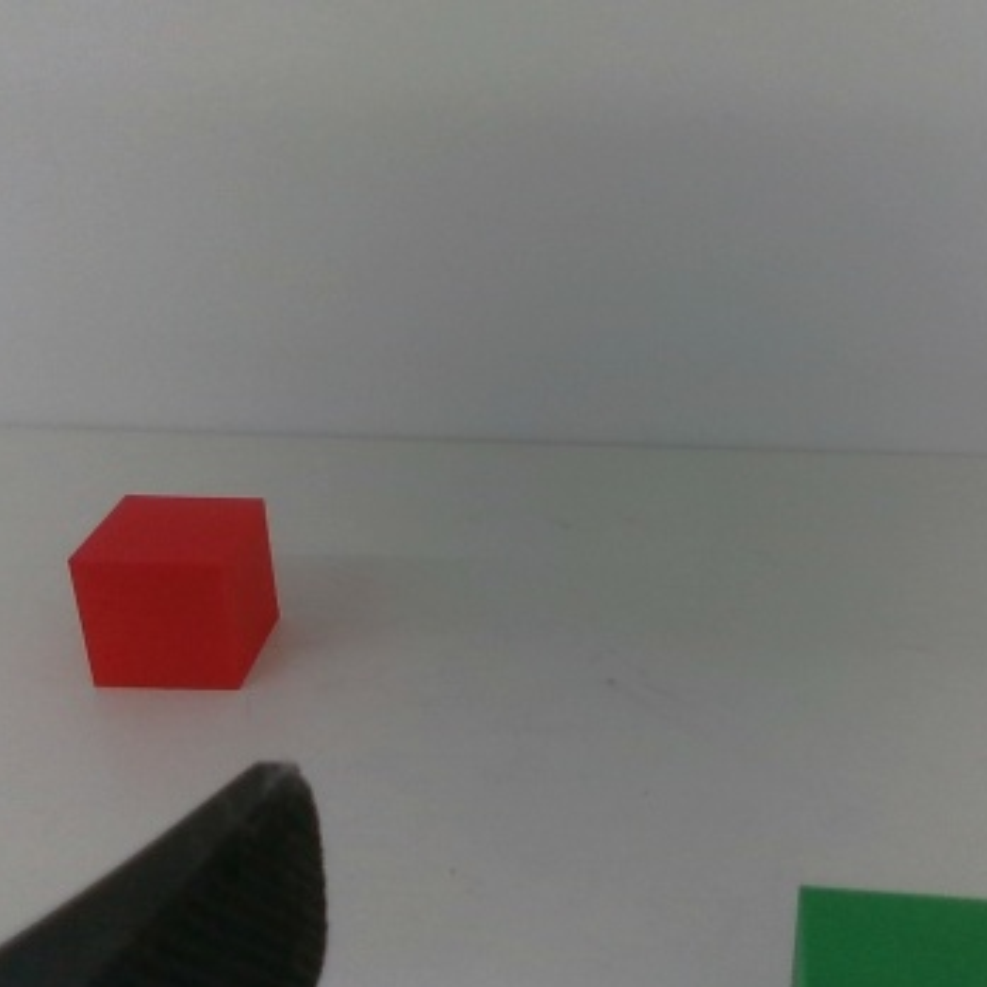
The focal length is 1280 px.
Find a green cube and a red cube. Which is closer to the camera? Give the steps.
Green cube: at (906, 957), depth ≈ 28.2 cm
Red cube: at (171, 567), depth ≈ 43.5 cm
Comparison: 28.2 < 43.5
Closer to the camera: green cube
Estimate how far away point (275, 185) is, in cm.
60.1
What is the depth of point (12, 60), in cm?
57.7
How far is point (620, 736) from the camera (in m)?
0.44
